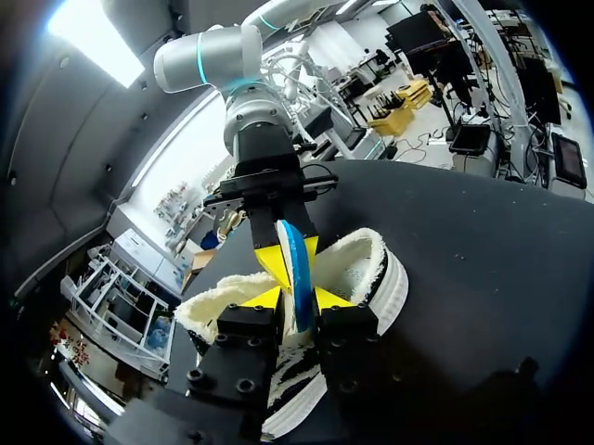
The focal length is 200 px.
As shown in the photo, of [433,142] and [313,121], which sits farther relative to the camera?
[433,142]

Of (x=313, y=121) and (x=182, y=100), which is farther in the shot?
(x=182, y=100)

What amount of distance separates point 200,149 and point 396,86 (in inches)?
178.88

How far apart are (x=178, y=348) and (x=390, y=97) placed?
2.587 metres

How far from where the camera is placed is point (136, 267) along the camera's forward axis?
268.4 cm

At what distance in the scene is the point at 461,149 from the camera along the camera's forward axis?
0.626m

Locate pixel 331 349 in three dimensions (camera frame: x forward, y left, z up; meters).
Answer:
(0.064, -0.013, -0.052)

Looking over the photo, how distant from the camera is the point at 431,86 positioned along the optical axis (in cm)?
176.9

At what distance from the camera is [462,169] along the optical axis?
67.4 cm

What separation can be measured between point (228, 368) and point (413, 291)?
14.4 cm

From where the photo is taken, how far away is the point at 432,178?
0.191m

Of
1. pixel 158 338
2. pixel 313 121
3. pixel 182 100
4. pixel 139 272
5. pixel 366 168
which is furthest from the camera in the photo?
pixel 182 100

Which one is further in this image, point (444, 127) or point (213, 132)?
point (213, 132)

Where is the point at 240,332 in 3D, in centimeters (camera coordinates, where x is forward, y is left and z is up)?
(7.2, 2.5, -5.0)

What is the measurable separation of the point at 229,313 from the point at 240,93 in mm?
275

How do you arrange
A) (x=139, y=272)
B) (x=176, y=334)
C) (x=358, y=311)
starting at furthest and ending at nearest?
(x=139, y=272) > (x=176, y=334) > (x=358, y=311)

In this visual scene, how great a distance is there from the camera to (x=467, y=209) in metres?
0.133

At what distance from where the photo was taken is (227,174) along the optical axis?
406.8cm

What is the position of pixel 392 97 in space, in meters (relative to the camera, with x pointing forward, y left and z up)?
(1.729, -1.049, 1.348)

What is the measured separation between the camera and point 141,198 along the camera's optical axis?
11.939 feet

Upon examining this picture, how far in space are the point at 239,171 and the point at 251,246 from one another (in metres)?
0.283

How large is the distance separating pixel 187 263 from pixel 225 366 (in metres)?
3.765

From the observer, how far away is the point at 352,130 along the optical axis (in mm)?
1777
